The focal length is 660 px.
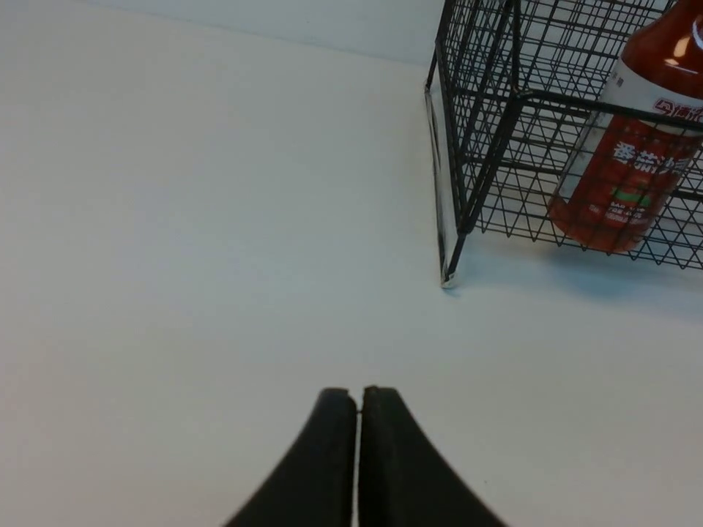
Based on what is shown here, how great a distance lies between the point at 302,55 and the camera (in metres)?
0.542

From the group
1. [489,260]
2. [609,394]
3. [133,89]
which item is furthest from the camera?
[133,89]

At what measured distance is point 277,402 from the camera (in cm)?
28.0

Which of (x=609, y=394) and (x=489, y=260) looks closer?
(x=609, y=394)

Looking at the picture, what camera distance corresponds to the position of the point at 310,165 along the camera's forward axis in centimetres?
42.2

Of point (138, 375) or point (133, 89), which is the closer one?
point (138, 375)

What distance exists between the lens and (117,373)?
276mm

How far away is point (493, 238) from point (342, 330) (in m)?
0.131

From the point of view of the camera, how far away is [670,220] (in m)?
0.447

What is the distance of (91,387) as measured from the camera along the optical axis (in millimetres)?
269

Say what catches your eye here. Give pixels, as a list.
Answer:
- mesh (638,168)

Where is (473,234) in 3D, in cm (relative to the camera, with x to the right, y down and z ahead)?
(7.3, -1.7, 39.8)

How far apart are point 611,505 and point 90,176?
30.9 centimetres

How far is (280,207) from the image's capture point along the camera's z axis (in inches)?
15.06

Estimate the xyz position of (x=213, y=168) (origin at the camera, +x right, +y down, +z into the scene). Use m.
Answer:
(-0.083, -0.057, 0.399)

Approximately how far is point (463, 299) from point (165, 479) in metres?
0.177

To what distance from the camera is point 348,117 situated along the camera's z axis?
0.479 metres

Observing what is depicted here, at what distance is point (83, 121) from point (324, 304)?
0.204 m
